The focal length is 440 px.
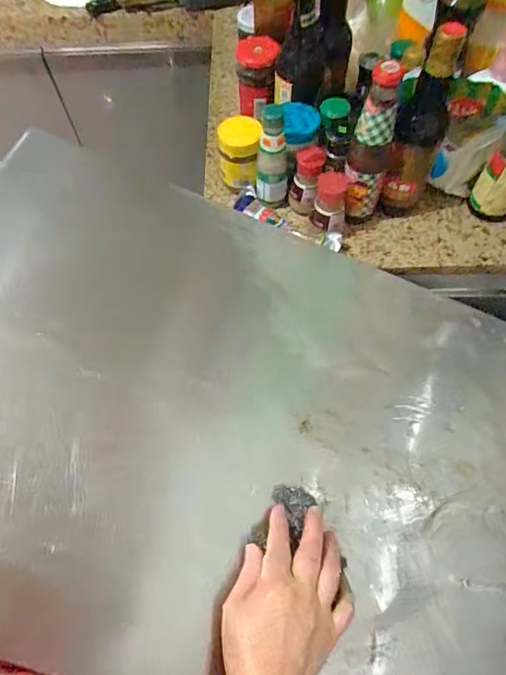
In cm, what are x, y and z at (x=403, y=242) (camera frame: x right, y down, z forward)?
(21.6, -13.5, 63.5)

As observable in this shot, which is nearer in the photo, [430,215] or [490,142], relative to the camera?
[490,142]

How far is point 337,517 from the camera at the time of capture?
17.55 inches

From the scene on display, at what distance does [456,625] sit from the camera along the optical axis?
17.11 inches

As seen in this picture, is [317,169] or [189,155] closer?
[317,169]

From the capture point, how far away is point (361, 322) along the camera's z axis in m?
0.556

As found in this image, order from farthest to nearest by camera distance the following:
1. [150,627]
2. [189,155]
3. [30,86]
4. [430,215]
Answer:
[189,155], [30,86], [430,215], [150,627]

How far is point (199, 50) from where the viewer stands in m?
1.052

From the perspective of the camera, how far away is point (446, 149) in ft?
1.973

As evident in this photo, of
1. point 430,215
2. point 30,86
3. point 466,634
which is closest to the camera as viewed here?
point 466,634

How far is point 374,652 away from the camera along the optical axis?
40.7 cm

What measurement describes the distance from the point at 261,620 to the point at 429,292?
473 millimetres

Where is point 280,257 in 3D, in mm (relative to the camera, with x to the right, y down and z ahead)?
(33, -96, 538)

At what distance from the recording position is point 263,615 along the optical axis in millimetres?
349

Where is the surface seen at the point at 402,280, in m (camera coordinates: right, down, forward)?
(0.212, -0.081, 0.629)

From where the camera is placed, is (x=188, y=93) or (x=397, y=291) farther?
(x=188, y=93)

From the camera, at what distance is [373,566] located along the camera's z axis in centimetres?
44.0

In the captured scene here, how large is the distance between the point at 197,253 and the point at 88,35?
784mm

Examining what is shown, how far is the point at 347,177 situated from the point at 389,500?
0.396 meters

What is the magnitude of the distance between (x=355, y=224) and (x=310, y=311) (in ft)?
0.603

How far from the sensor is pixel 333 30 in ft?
2.021

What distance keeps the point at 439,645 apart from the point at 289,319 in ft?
1.181

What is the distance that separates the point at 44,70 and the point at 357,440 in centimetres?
116.3
